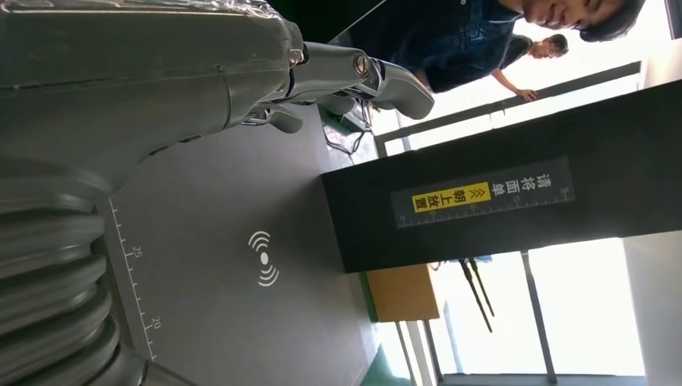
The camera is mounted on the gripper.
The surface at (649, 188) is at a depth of 35.4cm.
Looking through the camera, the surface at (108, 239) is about 21.3cm away.
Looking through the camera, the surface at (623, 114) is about 35.4cm away.
